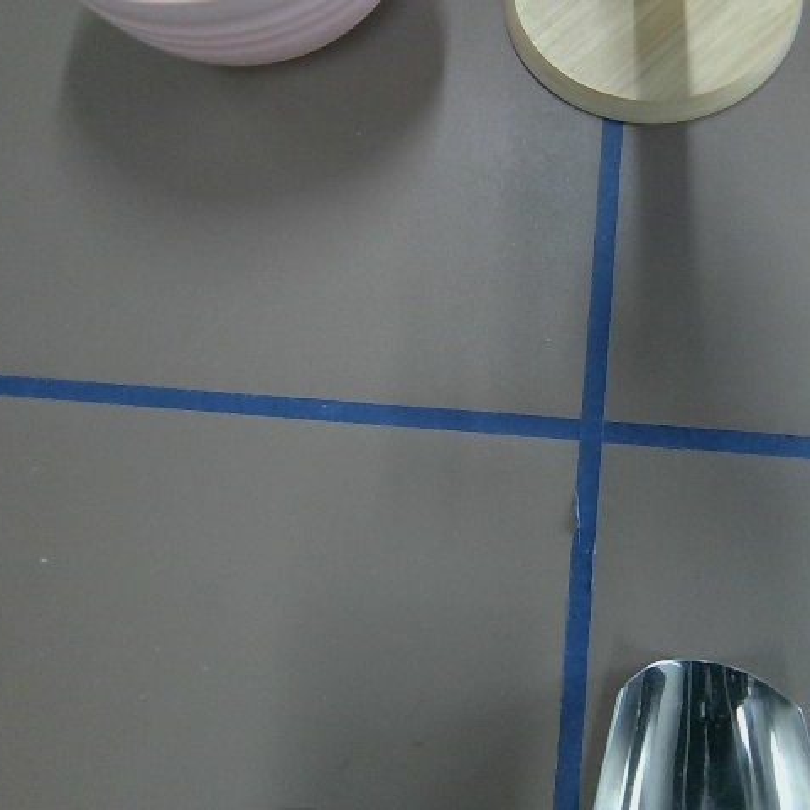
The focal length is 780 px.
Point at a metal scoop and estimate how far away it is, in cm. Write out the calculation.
Position in the image: (702, 738)
Endpoints: (610, 735), (807, 735)
Apparent size = 807 − 610 = 197 px
Physical size ≈ 7.8 cm
Distance from the camera = focal length × physical size ÷ apparent size = 780 × 7.8 ÷ 197 = 30.9 cm
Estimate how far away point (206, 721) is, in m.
0.332
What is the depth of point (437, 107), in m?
0.397
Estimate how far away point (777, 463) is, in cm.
34.3
